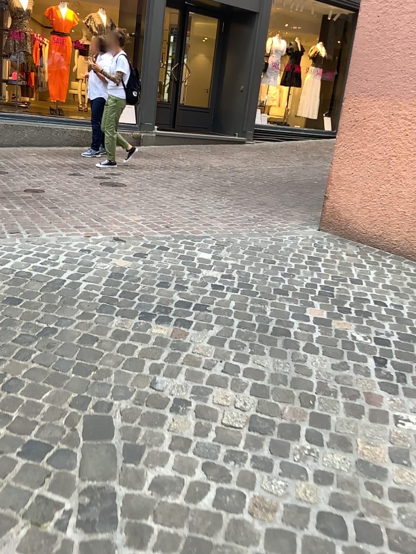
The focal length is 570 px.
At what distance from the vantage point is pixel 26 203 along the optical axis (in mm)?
4732

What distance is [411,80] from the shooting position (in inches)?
157

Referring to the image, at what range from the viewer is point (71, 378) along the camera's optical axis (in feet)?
7.70

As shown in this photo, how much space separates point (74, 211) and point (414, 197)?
263cm

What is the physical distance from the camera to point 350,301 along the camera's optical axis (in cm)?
333

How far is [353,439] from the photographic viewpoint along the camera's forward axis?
217 centimetres

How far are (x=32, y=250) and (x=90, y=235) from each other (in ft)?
1.87

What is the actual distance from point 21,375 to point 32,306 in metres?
0.61

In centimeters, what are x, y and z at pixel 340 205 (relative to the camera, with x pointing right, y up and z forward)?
(106, 57, 453)

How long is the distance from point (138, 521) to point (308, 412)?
86 cm

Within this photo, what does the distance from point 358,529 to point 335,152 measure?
3.28 metres

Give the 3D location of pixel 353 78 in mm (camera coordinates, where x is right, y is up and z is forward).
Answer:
(1118, 1527, 4306)

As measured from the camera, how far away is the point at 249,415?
2.25m

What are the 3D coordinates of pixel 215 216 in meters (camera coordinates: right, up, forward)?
(0.06, 0.51, 4.76)

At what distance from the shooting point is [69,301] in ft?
9.70

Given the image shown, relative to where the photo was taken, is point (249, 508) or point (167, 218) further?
point (167, 218)

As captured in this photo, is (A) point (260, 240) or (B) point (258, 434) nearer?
(B) point (258, 434)

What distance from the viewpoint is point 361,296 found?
3426 mm

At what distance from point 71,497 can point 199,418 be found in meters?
0.60

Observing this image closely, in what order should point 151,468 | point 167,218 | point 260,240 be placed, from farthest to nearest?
point 167,218, point 260,240, point 151,468

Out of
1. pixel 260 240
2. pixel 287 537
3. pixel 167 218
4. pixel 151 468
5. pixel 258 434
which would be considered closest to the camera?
pixel 287 537

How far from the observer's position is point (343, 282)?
360cm
